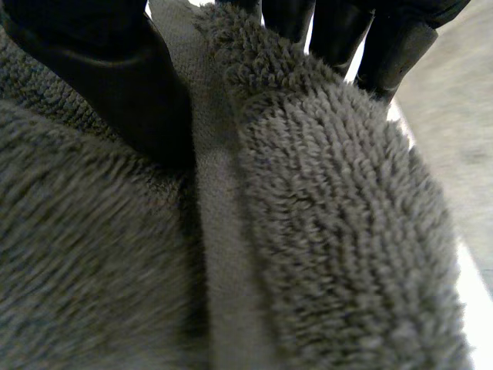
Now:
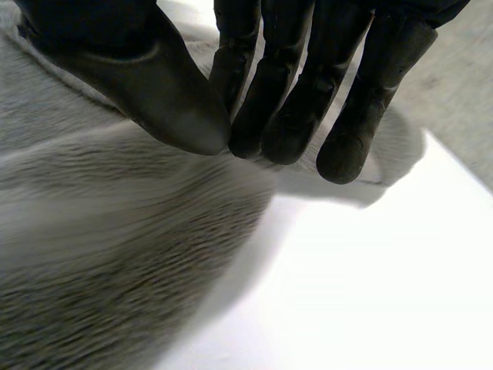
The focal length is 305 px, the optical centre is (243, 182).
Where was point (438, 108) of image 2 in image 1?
[472, 191]
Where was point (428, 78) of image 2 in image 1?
[474, 150]
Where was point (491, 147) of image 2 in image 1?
out of view
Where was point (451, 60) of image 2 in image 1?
out of view
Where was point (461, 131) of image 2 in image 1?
[489, 229]
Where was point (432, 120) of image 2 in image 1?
[458, 202]
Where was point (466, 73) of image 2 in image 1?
out of view
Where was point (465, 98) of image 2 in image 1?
out of view
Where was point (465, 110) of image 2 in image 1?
out of view
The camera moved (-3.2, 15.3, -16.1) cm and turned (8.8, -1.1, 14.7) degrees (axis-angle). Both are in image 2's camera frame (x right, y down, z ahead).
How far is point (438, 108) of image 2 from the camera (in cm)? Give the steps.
Same point in image 1: (472, 191)
Lens distortion: small
Without the rotation = (472, 191) rotated by (-8.8, 1.1, -14.7) degrees = (482, 178)
Shift in y = 178 - 108 = 70 px
Pixels from centre = 178 - 182 = -4 px
Depth = (focal length * move down - pixels from centre * move ahead) / shift = (305 * 15.3 - (-4) * (-16.1)) / 70 = (4666.5 - 64.4) / 70 = 4602.1 / 70 = 65.7 cm
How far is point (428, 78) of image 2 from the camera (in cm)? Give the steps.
Same point in image 1: (474, 150)
Lens distortion: small
Without the rotation = (474, 150) rotated by (-8.8, 1.1, -14.7) degrees = (469, 138)
Shift in y = 138 - 78 = 60 px
Pixels from centre = 138 - 182 = -44 px
Depth = (focal length * move down - pixels from centre * move ahead) / shift = (305 * 15.3 - (-44) * (-16.1)) / 60 = (4666.5 - 708.4) / 60 = 3958.1 / 60 = 66.0 cm
